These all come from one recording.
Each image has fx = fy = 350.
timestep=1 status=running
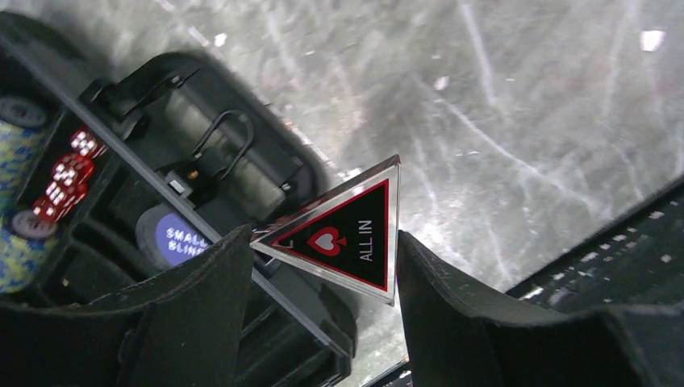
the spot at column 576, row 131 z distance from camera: 200 mm
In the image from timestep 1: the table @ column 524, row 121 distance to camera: 204 mm
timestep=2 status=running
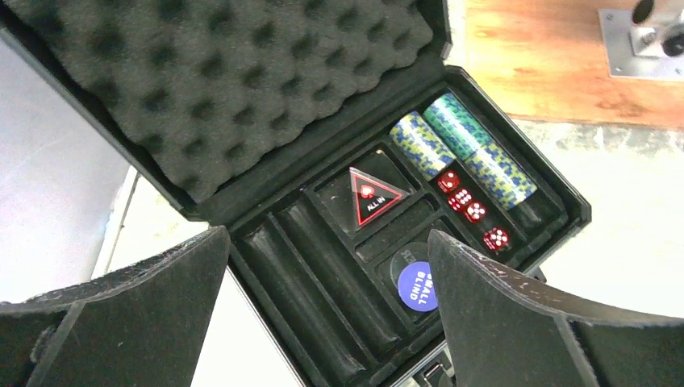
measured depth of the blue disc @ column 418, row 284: 342 mm
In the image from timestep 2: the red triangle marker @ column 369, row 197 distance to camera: 372 mm
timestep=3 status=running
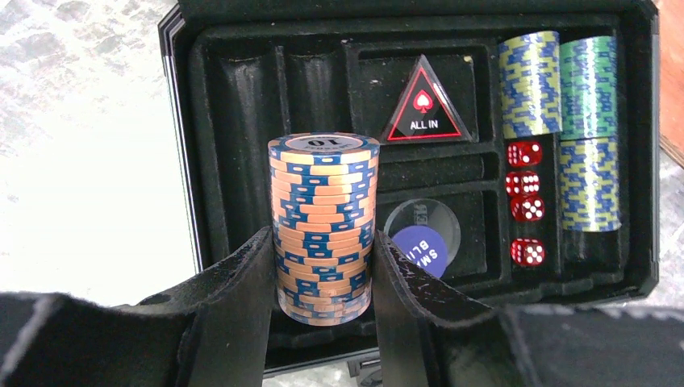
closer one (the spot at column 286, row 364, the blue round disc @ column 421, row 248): The spot at column 286, row 364
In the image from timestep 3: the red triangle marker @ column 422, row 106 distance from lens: 246 mm
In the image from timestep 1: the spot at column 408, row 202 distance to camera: 233 mm
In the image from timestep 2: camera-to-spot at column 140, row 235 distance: 384 mm
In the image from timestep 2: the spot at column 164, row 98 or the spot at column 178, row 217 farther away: The spot at column 178, row 217
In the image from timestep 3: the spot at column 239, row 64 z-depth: 227 mm
